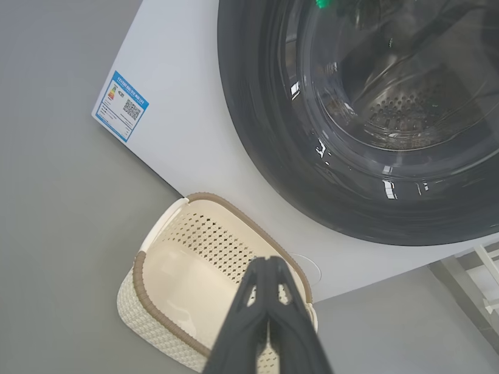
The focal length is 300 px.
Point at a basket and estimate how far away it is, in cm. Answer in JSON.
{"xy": [204, 241], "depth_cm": 52.5}
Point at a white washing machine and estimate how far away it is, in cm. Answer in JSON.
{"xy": [404, 126], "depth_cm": 40.7}
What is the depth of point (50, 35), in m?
0.544
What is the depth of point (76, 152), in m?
0.485
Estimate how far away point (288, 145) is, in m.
0.402
